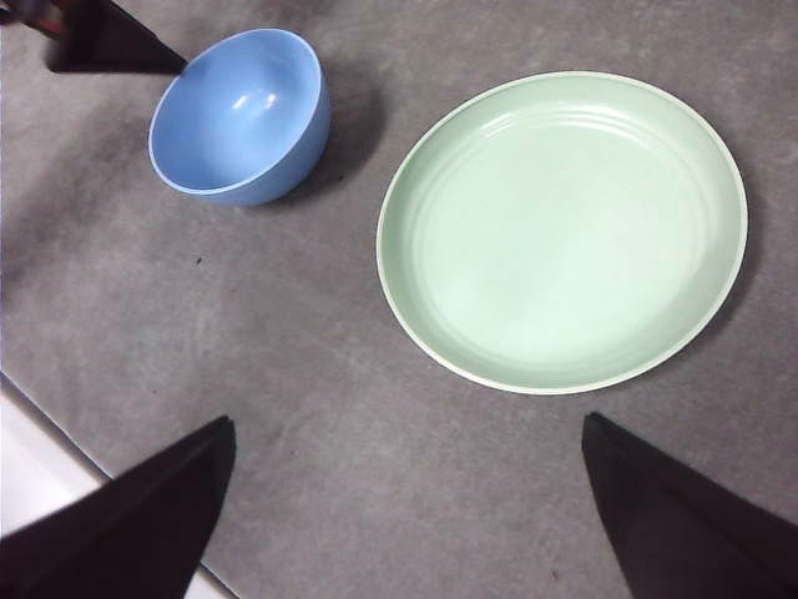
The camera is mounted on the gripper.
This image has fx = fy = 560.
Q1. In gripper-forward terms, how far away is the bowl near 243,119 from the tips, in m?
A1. About 0.351 m along the axis.

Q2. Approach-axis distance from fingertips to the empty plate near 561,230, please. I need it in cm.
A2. Still 22.1 cm.

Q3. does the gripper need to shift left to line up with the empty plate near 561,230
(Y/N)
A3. N

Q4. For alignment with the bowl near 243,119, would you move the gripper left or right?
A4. Left, judging by the image.

